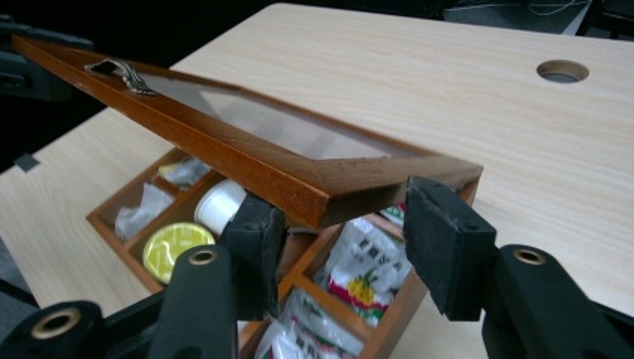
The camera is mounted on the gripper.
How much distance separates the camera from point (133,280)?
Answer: 288 millimeters
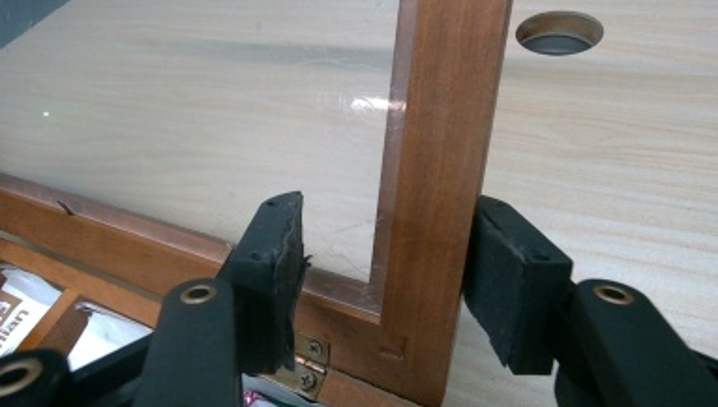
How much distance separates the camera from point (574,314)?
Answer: 66 millimeters
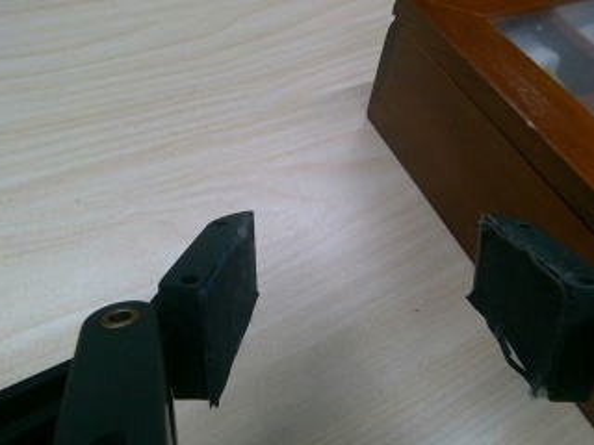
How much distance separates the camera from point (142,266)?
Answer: 146 millimeters
